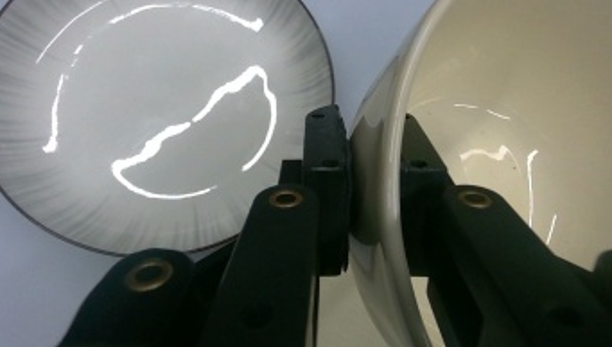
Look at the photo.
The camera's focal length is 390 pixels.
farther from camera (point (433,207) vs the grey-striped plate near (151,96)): grey-striped plate near (151,96)
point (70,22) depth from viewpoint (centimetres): 22.2
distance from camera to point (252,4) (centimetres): 23.7
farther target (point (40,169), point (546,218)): point (40,169)
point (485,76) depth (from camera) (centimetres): 14.0
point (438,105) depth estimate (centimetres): 14.9
